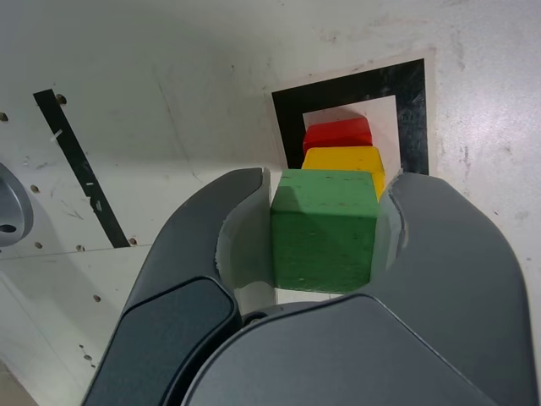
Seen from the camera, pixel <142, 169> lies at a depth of 27.5 centimeters.
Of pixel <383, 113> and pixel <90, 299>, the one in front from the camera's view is pixel <383, 113>.
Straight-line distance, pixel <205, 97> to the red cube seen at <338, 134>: 10.1 centimeters.
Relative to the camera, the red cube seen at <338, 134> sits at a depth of 19.9 centimeters.
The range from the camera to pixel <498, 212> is 23.3 centimeters.
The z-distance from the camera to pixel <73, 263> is 34.6 centimeters.
